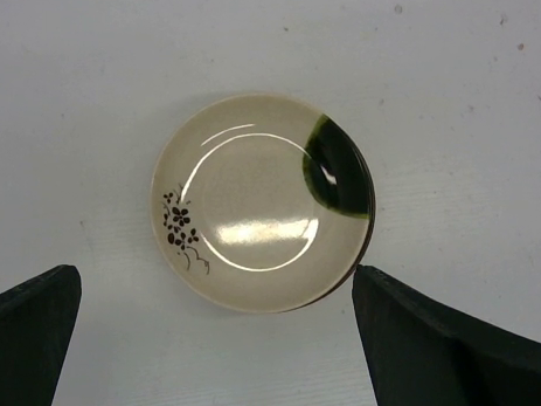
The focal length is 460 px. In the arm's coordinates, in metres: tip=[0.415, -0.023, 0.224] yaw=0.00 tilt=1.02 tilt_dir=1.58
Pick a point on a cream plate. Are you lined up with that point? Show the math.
Cream plate: pixel (264, 194)
Spot straight below the gripper: (228, 280)
Offset right in the image ≈ 0.025 m
Offset up in the image ≈ 0.060 m
Image right, in the arm's axes = (cos(yaw), sin(yaw)) = (cos(0.00), sin(0.00)) = (1.000, 0.000)
Image up, in the arm's axes = (-sin(yaw), cos(yaw)) = (0.000, 1.000)
Move = offset right · image right + offset up · image up = 0.025 · (1.000, 0.000) + 0.060 · (0.000, 1.000) = (0.025, 0.060) m
Goal = tip + move = (0.415, -0.023) + (0.025, 0.060) = (0.440, 0.037) m
Length of the move = √(0.025² + 0.060²) = 0.065 m
Lined up (within 0.02 m)? 0.065 ≥ 0.02, so no
